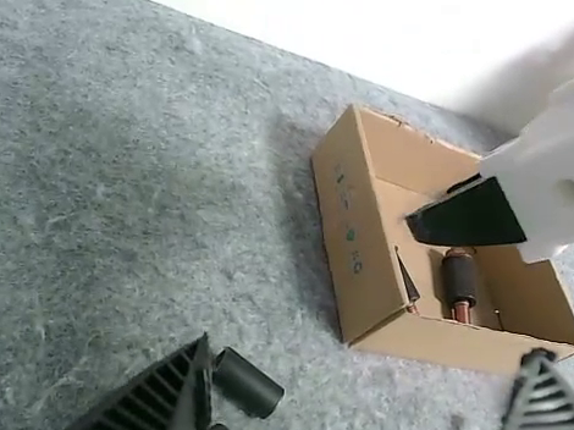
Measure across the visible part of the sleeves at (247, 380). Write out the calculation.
Actual span ≈ 1.9 cm
Endpoints: (232, 400), (257, 368)
Span in pixels = √((257 − 232)² + (400 − 368)²) = 41 px
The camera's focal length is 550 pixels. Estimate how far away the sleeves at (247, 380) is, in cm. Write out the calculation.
Distance = focal length × actual span ÷ span in pixels = 550 × 1.9 ÷ 41 = 25.5 cm
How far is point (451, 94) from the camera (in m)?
0.540
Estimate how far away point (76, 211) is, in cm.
27.5
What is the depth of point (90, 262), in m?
0.264
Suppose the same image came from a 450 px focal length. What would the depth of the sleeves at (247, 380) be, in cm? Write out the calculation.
Distance = focal length × actual span ÷ span in pixels = 450 × 1.9 ÷ 41 = 20.9 cm
